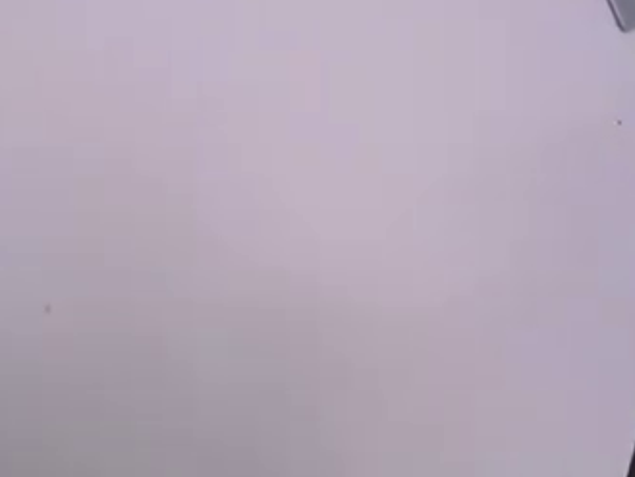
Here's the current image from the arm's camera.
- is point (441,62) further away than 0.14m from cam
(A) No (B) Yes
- B
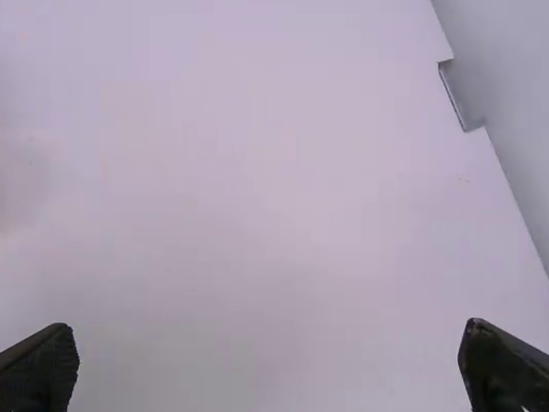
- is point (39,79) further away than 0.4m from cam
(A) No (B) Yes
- A
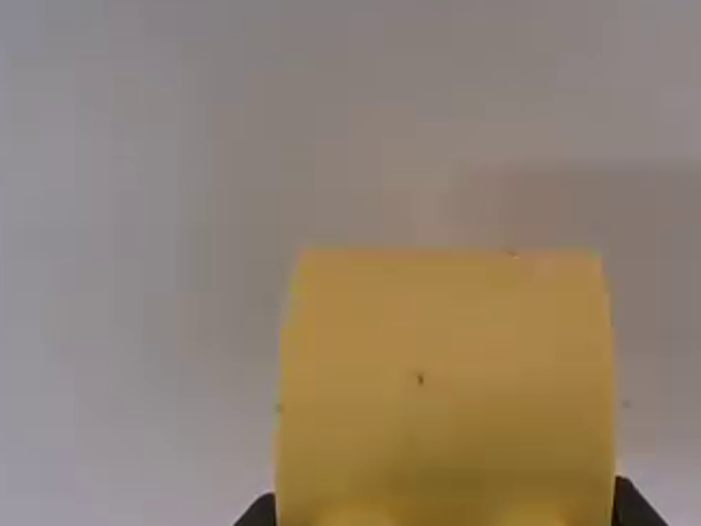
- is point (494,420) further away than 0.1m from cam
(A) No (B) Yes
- A
